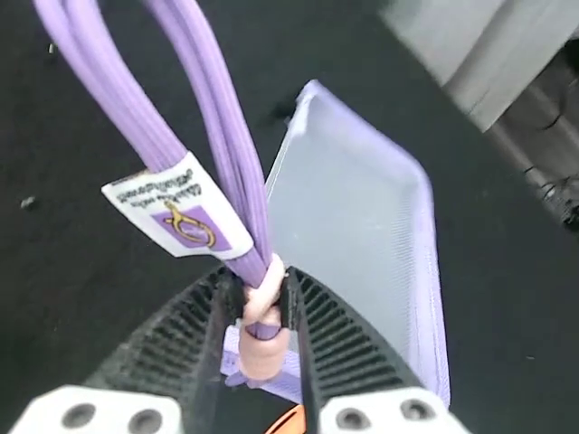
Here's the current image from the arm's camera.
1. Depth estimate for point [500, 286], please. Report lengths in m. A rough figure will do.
0.33 meters.
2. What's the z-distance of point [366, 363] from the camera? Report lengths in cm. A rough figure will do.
9 centimeters.
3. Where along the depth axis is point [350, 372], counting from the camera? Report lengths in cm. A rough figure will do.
9 centimeters.
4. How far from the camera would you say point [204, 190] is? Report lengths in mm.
92 millimeters.
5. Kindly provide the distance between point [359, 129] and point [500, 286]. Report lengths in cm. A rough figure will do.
17 centimeters.
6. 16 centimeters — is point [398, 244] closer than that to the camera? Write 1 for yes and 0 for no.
0
